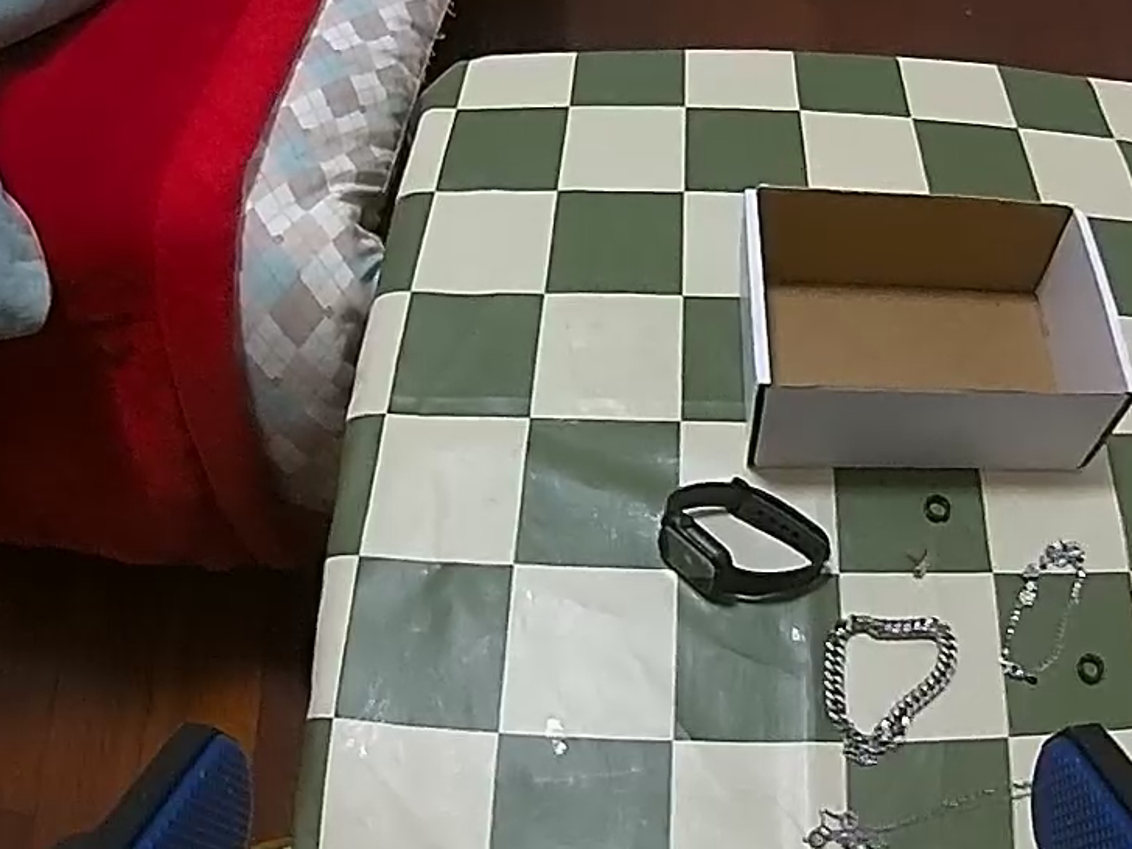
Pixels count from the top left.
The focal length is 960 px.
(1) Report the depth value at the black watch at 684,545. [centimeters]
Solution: 42.1
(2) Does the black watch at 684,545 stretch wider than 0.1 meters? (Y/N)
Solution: N
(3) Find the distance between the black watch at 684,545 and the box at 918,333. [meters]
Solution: 0.181
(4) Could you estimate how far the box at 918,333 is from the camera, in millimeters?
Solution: 494
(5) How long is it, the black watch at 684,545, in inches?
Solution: 3.0
